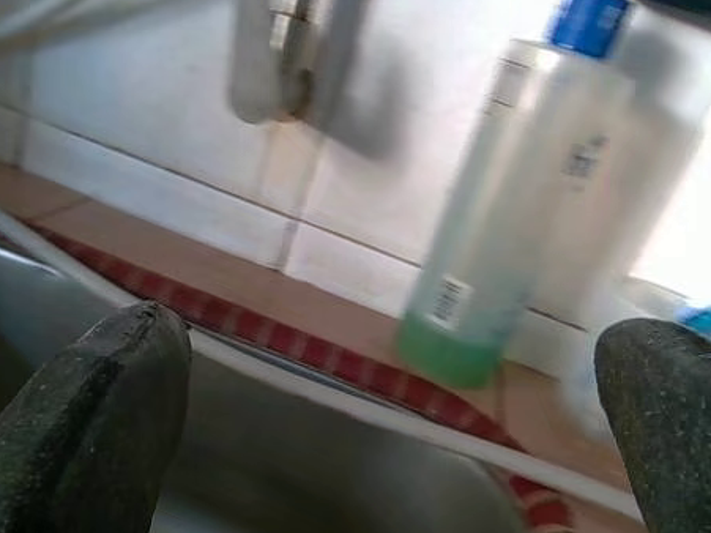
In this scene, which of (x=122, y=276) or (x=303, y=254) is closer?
(x=122, y=276)

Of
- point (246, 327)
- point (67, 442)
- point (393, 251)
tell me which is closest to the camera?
point (67, 442)

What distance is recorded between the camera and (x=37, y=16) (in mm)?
380

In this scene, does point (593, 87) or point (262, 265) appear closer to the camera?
point (593, 87)

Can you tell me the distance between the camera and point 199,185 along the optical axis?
0.404 m

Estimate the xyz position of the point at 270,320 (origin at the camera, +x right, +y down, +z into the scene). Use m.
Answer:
(-0.048, 0.031, 0.351)

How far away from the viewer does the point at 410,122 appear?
376 millimetres

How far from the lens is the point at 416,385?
33.8 cm

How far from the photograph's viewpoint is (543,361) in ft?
1.318

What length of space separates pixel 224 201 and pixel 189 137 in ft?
0.146

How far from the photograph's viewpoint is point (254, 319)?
0.348 meters

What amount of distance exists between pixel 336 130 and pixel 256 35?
3.71 inches

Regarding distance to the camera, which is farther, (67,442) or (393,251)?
(393,251)

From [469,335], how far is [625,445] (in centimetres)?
24.6

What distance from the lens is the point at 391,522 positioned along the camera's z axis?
327mm

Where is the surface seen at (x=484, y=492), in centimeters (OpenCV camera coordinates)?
(6.2, 10.9, 29.7)

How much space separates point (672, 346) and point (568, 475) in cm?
23.6

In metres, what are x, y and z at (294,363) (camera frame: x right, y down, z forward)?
(-0.033, 0.052, 0.334)

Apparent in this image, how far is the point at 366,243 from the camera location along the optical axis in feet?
1.317

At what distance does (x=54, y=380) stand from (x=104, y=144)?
1.218 ft

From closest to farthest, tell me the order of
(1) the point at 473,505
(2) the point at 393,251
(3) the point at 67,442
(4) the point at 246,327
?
1. (3) the point at 67,442
2. (1) the point at 473,505
3. (4) the point at 246,327
4. (2) the point at 393,251

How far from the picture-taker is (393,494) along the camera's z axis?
0.323 metres

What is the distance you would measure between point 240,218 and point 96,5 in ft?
0.498
